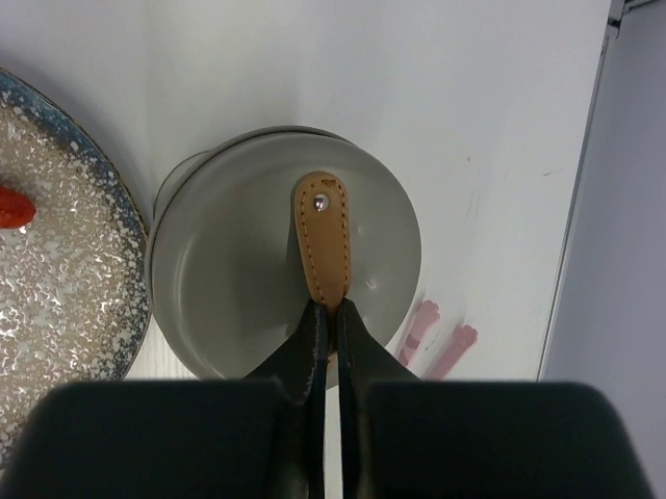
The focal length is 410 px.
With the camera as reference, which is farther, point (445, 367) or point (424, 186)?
point (445, 367)

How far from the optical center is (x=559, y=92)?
42.4cm

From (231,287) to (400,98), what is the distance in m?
0.269

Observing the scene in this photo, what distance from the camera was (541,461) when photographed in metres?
0.030

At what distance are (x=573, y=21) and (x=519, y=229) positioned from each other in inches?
8.57

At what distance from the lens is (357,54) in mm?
325

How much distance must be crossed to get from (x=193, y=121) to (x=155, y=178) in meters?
0.048

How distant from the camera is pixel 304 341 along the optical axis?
0.100 metres

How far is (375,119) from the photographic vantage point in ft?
1.126

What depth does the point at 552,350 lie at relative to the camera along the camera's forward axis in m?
0.575

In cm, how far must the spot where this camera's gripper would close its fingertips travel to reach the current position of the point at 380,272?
2.2

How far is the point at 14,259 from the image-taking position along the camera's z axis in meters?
0.257

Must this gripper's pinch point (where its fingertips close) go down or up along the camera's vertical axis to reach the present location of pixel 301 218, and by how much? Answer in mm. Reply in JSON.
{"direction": "up", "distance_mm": 31}

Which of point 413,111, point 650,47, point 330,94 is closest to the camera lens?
point 330,94

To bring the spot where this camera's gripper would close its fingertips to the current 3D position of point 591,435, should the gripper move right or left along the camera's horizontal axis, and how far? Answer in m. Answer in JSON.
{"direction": "right", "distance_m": 0.022}

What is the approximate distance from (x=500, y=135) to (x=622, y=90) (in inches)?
8.53

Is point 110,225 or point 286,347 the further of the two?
point 110,225

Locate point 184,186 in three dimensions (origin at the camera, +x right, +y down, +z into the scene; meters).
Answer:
(-0.051, -0.023, 0.136)

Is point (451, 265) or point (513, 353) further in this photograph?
point (513, 353)

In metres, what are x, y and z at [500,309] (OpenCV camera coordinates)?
(0.184, 0.063, 0.459)

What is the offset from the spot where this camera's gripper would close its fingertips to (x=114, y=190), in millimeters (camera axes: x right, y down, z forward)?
(-143, -60, 114)

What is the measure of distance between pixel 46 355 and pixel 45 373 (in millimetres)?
14

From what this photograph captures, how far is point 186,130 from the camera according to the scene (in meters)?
0.286

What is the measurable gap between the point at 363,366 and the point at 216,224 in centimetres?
7.5

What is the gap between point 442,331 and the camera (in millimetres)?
430

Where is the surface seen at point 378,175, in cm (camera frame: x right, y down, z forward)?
(1.5, -2.8, 14.6)

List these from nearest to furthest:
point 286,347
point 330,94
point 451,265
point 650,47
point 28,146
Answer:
1. point 286,347
2. point 28,146
3. point 330,94
4. point 451,265
5. point 650,47
